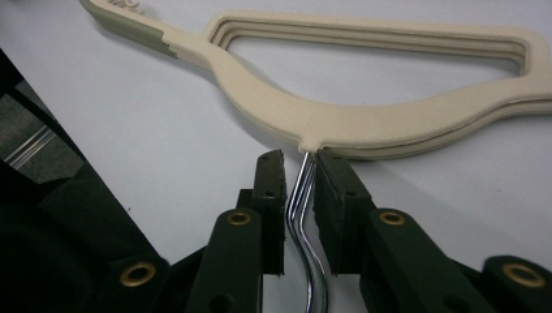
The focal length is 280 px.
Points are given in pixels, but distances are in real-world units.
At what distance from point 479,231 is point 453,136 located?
0.116 ft

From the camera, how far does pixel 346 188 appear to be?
0.073 meters

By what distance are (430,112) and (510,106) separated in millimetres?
30

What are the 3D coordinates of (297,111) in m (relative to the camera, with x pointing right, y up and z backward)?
(0.009, 0.019, -0.119)

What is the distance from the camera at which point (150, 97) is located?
0.159 m

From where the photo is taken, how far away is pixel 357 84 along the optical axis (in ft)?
0.434

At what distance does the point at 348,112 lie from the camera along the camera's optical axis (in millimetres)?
107

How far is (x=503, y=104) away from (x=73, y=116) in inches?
8.44

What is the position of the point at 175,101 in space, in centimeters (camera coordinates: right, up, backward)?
(-5.4, 3.0, -15.3)

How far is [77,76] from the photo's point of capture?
7.16 inches

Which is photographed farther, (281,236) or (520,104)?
(520,104)

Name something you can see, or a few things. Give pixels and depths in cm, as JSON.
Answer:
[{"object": "metal hook", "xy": [302, 215], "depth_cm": 9.4}]

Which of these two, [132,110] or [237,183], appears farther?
[132,110]

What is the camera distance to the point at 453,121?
105mm

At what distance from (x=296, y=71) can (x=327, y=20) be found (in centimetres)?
3.0

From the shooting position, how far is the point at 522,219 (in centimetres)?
9.4

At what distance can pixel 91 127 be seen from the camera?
0.159m

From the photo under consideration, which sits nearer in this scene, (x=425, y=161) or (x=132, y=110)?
(x=425, y=161)
